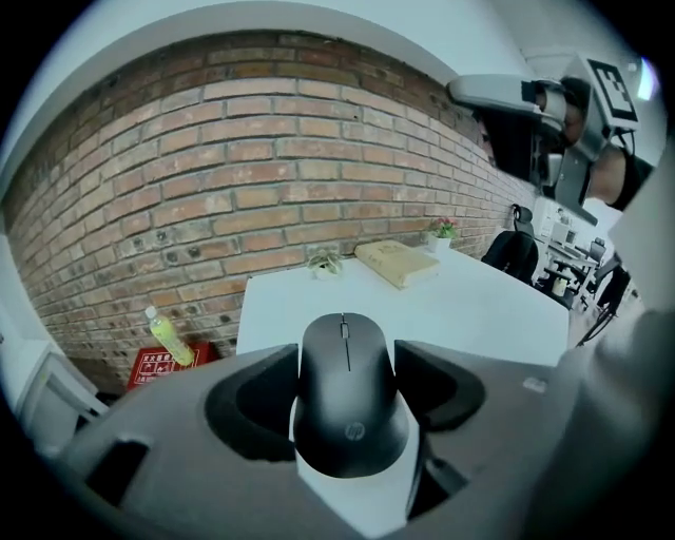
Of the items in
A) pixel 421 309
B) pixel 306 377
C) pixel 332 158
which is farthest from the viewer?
pixel 332 158

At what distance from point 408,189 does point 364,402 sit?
2.061 feet

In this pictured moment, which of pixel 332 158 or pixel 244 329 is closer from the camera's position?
pixel 244 329

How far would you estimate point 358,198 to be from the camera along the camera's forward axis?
46.9cm

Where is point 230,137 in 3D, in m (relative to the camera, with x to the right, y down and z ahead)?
(-0.263, -0.315, 0.269)

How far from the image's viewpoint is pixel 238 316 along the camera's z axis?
476 millimetres

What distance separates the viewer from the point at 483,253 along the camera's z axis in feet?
3.430

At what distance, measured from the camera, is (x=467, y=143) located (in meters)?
0.534

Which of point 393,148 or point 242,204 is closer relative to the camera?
point 242,204

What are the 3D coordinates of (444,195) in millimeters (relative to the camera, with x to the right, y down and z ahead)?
(467, -332, 607)

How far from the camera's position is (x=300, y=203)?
0.412 metres

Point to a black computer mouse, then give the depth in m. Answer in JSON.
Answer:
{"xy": [347, 391], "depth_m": 0.072}

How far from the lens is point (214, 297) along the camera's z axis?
0.416m

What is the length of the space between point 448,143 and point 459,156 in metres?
0.103

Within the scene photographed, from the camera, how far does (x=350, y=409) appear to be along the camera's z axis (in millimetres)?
65

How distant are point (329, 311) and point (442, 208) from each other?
688mm

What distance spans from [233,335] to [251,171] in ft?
1.785

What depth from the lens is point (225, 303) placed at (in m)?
0.437
